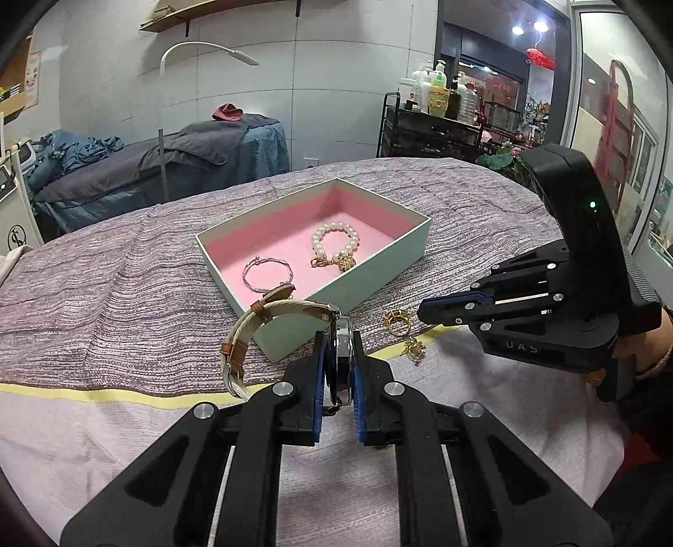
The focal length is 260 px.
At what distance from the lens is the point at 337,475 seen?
118 millimetres

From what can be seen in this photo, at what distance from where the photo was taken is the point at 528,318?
0.368ft

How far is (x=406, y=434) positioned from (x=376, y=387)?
0.025 m

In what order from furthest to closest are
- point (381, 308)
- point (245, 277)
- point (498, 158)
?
point (498, 158), point (245, 277), point (381, 308)

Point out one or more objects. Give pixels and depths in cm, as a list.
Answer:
- bottle trolley [433,131]: 80.1 cm
- wristwatch [343,349]: 9.9 cm

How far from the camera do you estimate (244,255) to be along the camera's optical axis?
283mm

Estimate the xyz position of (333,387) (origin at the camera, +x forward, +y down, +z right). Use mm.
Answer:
(104, 50, -1)

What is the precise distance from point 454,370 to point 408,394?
12.5 cm

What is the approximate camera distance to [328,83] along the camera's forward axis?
3.607 feet

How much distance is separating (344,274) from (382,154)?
3.623ft

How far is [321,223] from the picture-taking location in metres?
0.337

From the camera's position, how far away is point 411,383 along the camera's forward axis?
0.168 m

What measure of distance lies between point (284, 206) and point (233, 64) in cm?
138.2

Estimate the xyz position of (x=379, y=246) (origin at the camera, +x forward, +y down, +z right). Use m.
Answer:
(0.296, -0.029, 0.051)

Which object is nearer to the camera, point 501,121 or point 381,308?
point 381,308

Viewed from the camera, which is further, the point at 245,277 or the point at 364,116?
the point at 364,116

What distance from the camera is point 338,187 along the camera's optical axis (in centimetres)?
33.5

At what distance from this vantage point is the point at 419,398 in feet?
0.238
